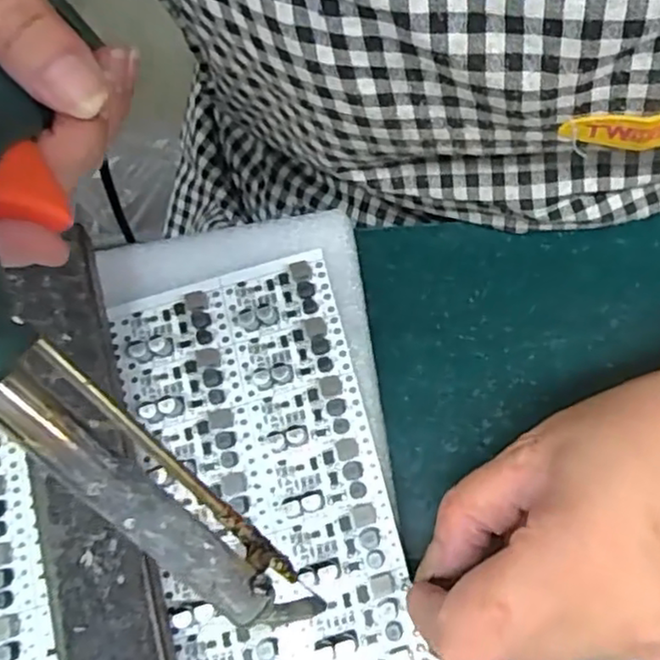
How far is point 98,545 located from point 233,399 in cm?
6.3

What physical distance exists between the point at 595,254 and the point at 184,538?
0.631ft

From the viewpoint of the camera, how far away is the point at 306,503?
0.238m

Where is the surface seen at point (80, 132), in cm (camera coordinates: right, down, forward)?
(-7.1, -5.8, 21.0)

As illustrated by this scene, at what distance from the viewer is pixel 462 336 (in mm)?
263

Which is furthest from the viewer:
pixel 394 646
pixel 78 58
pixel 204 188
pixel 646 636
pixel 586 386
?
pixel 204 188

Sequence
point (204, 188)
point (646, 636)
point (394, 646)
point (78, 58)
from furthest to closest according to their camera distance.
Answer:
point (204, 188) → point (394, 646) → point (78, 58) → point (646, 636)

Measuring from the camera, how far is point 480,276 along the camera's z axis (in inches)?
10.57

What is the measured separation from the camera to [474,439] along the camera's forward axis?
0.252m

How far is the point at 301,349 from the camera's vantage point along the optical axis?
0.836 feet

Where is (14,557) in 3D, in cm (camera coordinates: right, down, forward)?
(-10.3, 7.7, 24.7)

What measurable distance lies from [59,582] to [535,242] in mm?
208

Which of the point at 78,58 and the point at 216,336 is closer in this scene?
the point at 78,58

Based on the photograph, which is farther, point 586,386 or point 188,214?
point 188,214

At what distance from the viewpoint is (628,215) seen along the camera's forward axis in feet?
0.816

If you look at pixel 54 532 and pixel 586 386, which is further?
pixel 586 386

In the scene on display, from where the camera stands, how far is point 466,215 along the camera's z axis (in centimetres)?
27.3

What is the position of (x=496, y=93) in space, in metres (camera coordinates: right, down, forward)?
(0.048, -0.067, 0.182)

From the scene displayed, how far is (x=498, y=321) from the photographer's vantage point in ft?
0.860

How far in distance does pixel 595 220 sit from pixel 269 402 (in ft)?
0.472

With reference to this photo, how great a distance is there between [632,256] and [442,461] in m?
0.116

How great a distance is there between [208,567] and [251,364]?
0.324 ft

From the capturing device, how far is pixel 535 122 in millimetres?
193
